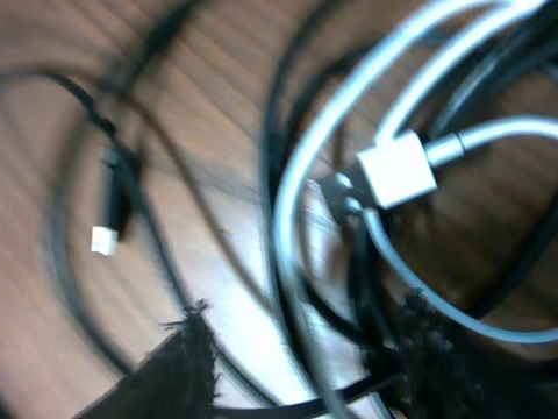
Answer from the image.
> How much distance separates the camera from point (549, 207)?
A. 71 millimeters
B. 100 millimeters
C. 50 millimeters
B
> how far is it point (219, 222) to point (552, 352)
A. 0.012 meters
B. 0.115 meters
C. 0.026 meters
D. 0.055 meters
B
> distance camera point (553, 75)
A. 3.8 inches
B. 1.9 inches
A
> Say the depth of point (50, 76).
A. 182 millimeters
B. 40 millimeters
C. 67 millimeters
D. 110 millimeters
A
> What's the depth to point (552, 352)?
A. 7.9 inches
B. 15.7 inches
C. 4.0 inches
C
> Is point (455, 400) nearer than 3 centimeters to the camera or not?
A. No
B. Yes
A
